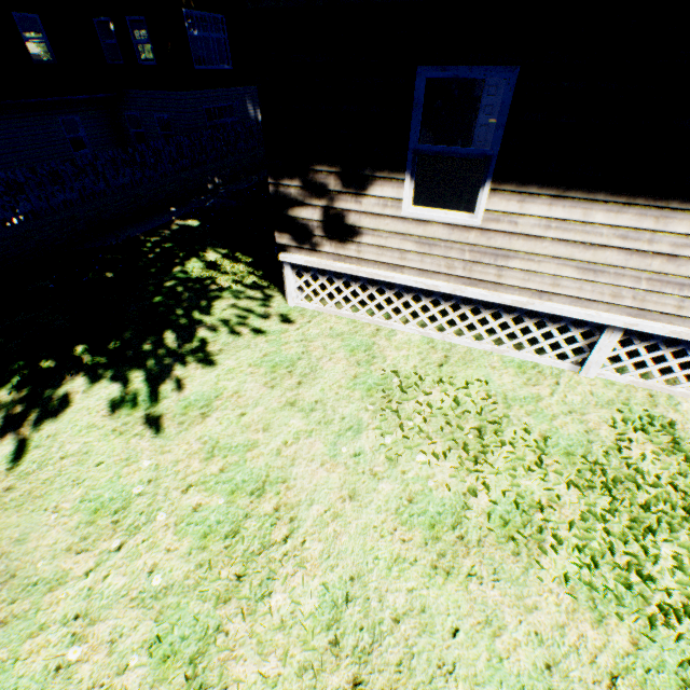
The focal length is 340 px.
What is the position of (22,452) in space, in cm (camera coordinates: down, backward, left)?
(127, -408, 382)

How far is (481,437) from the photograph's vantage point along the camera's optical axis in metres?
4.21

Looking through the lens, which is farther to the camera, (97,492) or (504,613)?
(97,492)

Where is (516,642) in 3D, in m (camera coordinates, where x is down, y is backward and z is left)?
(2.38, -2.76, -1.38)

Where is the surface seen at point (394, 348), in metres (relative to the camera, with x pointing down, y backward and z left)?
(0.06, -5.59, -0.80)

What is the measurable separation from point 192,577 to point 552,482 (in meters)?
3.78

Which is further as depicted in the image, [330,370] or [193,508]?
[330,370]

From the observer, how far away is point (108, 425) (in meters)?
4.39

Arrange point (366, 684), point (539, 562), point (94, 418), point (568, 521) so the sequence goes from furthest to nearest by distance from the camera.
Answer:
point (94, 418) > point (568, 521) > point (539, 562) > point (366, 684)

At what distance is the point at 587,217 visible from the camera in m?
3.96

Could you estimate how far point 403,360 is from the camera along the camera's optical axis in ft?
17.6

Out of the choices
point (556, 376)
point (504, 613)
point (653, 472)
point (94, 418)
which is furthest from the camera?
point (556, 376)

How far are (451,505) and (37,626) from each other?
3768mm

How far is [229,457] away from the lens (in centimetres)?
404

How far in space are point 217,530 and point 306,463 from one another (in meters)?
1.11

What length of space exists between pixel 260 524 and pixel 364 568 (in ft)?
3.61

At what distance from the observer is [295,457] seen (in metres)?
4.04

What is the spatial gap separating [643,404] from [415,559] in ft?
12.8

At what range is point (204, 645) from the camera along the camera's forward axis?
2.74m

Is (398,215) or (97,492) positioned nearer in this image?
(97,492)

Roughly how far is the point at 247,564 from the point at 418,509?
1742 mm

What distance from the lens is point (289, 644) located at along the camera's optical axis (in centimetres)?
274

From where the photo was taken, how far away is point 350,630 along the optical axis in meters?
2.81
